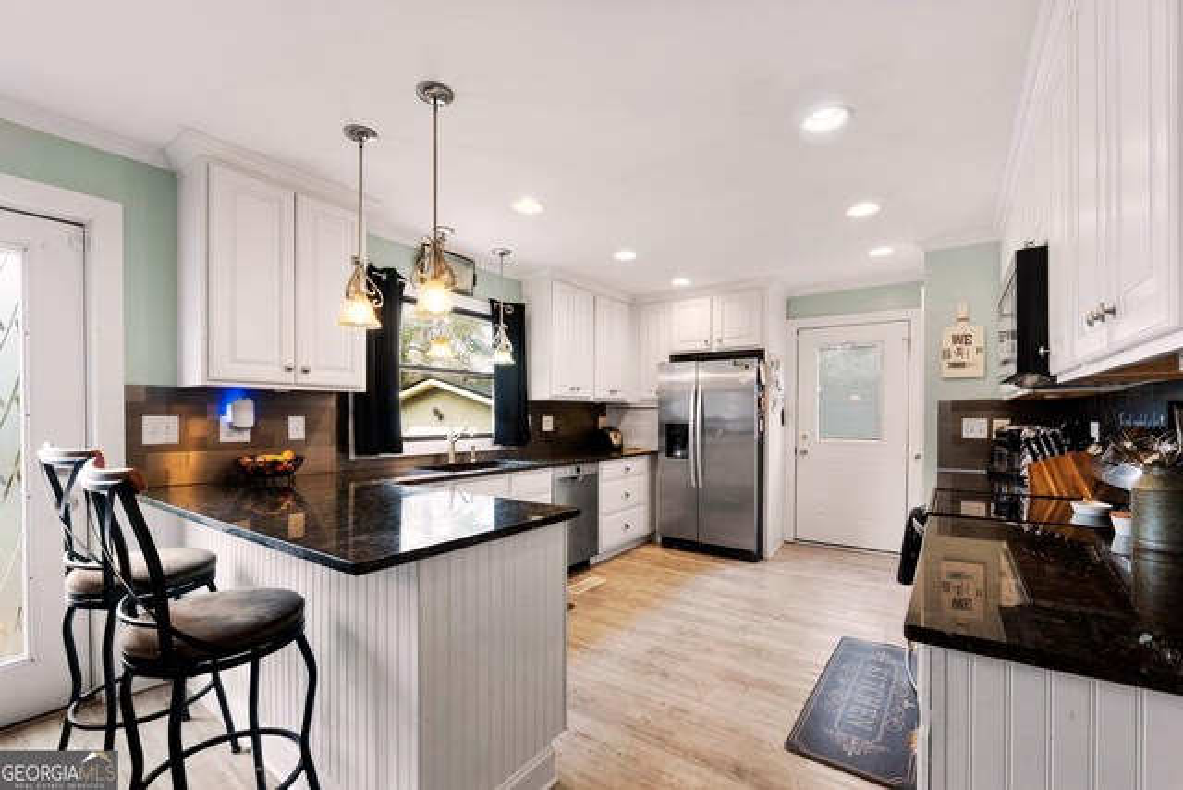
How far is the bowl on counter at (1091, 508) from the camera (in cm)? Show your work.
Edges: (1070, 506), (1112, 508)
True span ~ 12.9 cm
Span in the image = sqrt((1112 - 1070)**2 + (508 - 506)**2) = 42 px
Focal length ~ 520 px
Distance from the camera = focal length * true span / span in the image = 520 * 12.9 / 42 = 159.7 cm
